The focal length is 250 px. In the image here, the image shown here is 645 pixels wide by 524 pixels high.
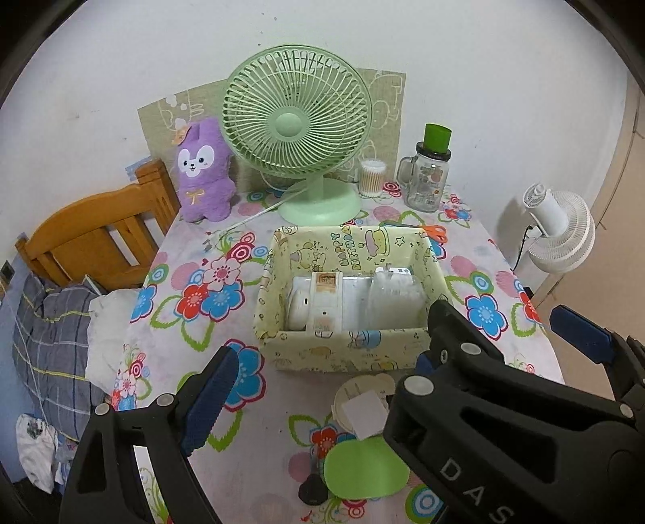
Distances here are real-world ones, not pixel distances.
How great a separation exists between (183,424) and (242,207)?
523 millimetres

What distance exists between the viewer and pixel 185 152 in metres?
0.40

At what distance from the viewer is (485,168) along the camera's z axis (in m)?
0.56

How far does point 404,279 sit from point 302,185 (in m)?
0.33

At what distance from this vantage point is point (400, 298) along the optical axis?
10.27 inches

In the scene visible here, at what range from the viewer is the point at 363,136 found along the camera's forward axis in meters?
0.31

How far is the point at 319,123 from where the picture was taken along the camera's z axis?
27.2cm

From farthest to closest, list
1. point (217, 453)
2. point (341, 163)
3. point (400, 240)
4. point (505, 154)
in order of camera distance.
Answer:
point (505, 154) → point (341, 163) → point (400, 240) → point (217, 453)

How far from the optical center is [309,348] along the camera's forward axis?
0.707ft

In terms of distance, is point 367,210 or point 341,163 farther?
point 367,210

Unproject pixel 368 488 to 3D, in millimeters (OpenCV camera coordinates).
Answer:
(46, 218, 192)

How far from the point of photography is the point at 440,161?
0.40 m

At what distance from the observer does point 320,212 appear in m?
0.46

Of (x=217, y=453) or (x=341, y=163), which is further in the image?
(x=341, y=163)

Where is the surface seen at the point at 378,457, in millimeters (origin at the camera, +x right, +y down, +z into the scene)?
(57, 189, 214)

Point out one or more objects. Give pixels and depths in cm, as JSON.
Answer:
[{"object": "flat green oval lid", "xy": [365, 471], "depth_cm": 20.5}, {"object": "flowered tablecloth", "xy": [193, 282], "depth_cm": 38.4}, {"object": "pale yellow cartoon-print storage box", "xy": [343, 350], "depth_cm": 22.1}, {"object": "white square charger plug", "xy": [365, 415], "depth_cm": 22.3}]

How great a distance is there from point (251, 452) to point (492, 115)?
2.761 ft

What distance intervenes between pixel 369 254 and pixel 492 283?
24.0cm
